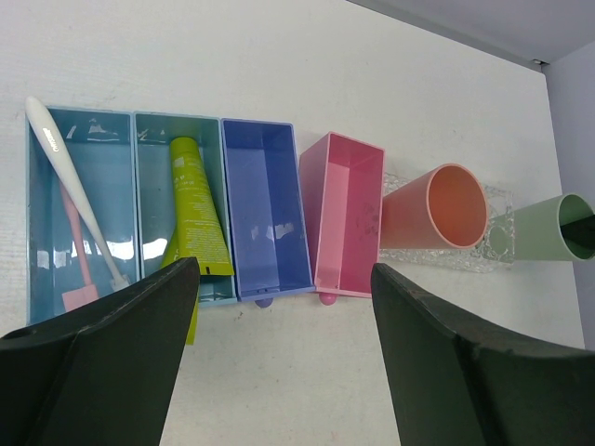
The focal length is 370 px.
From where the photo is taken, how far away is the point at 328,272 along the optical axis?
1.426 feet

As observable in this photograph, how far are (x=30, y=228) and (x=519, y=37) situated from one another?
810 millimetres

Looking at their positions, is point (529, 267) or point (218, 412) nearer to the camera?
point (218, 412)

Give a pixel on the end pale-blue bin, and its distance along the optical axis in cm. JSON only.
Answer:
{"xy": [93, 130], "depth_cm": 31.7}

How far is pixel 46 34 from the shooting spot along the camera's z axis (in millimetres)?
346

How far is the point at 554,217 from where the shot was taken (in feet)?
1.430

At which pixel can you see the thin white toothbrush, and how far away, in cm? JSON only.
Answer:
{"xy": [81, 200], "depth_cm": 29.1}

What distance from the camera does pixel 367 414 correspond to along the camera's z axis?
43.2cm

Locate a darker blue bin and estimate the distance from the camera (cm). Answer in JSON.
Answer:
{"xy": [265, 209], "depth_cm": 41.2}

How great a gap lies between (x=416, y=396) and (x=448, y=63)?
630 mm

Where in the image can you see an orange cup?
(437, 209)

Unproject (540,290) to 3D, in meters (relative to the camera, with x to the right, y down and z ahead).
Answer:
(0.411, 0.106, 0.606)

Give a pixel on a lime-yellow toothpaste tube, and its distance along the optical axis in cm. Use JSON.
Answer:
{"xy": [195, 209], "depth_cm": 31.4}

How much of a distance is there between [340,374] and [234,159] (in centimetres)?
27.5

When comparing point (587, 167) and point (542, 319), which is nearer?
point (542, 319)

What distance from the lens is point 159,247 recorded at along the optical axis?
1.169 feet

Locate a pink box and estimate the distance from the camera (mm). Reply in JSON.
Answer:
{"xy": [346, 218], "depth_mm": 456}

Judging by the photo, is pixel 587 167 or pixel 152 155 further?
pixel 587 167

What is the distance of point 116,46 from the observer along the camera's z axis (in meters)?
0.372

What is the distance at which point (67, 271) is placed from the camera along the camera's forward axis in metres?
0.318

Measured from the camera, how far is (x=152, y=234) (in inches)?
14.00

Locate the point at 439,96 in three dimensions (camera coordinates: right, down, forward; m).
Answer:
(0.226, -0.206, 0.571)

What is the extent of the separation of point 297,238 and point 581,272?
23.85 inches
